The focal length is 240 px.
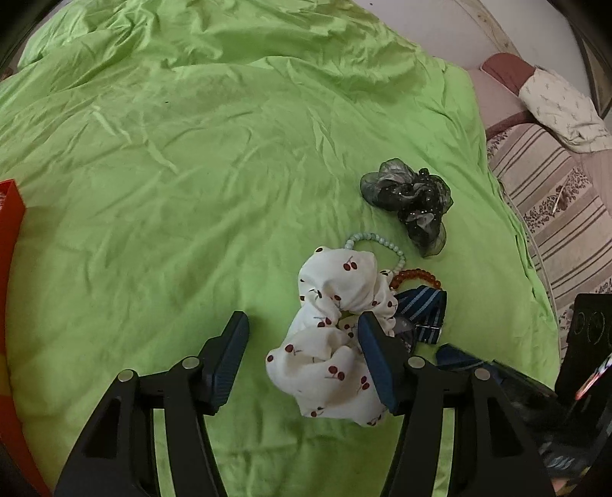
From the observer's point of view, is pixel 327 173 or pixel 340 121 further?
pixel 340 121

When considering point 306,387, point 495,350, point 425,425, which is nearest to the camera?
point 425,425

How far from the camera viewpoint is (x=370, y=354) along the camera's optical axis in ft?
0.292

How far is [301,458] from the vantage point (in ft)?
0.297

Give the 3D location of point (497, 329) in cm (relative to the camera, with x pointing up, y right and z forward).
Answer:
(-9.3, 24.4, 21.2)

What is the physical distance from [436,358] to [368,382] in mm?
104

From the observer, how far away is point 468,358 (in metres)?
0.126

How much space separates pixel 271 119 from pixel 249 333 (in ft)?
0.696

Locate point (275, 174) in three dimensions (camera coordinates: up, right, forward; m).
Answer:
(0.064, -0.023, 0.178)

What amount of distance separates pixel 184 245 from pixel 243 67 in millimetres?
266

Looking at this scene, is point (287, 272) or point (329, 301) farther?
point (287, 272)

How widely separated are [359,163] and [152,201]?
210 mm

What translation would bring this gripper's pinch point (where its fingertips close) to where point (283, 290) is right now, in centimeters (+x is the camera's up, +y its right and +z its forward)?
(1.5, -1.2, 0.4)

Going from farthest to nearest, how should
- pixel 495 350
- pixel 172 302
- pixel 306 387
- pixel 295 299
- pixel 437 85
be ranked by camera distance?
pixel 437 85, pixel 495 350, pixel 295 299, pixel 172 302, pixel 306 387

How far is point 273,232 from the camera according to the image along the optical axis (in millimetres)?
152

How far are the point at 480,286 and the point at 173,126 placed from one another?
37.8cm

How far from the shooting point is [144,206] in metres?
0.122

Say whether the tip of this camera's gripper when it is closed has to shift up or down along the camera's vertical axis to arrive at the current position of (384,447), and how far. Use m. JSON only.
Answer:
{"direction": "down", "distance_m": 0.089}

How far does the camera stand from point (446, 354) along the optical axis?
0.141 meters

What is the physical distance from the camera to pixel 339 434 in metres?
0.105

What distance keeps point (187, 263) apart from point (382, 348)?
0.106 metres

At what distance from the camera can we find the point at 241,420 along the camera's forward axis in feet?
0.298

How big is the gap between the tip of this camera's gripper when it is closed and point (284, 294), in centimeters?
1.7

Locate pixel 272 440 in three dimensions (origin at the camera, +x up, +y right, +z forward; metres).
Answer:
(-0.093, -0.016, 0.091)

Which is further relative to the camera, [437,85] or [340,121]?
[437,85]

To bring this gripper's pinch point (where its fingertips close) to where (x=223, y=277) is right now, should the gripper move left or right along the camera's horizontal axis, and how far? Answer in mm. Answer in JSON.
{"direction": "left", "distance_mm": 44}

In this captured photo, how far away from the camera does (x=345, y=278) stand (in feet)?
0.351
